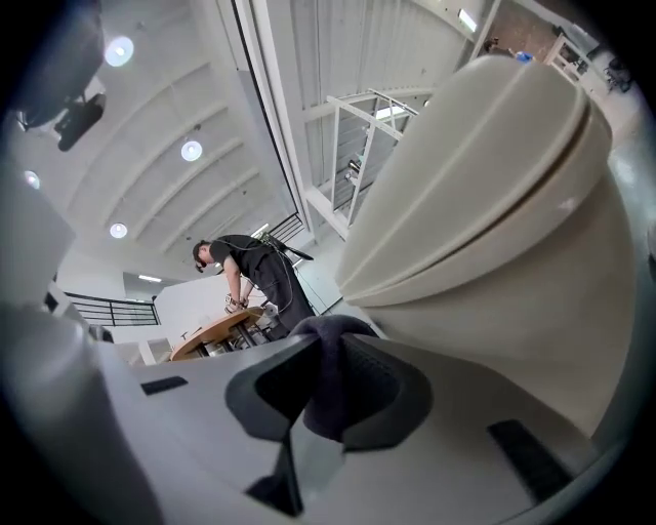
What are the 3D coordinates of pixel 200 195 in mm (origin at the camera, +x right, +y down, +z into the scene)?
(-4546, -2175, 4256)

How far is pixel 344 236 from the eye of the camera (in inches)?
114.66

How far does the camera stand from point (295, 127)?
1.755 metres

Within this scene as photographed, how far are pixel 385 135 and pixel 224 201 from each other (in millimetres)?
6218

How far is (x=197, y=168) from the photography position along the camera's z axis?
3.570 meters

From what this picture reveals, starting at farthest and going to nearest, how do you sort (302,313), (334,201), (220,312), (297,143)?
(220,312) > (334,201) > (297,143) > (302,313)

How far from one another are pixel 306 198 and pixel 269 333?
8.769 ft

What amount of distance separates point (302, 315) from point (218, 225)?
6.729 m

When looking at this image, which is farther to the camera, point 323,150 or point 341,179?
point 323,150

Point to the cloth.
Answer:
(325, 373)

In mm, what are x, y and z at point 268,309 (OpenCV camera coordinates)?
(-1121, 939, 2602)

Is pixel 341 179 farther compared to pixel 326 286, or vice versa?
pixel 326 286

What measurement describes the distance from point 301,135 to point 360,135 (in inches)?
36.76

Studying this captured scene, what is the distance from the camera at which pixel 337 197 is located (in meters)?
2.491

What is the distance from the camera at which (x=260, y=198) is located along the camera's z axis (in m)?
6.396

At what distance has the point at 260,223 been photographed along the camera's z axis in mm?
7513

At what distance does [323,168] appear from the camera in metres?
3.224

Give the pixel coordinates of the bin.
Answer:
(492, 214)

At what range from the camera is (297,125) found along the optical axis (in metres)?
1.749
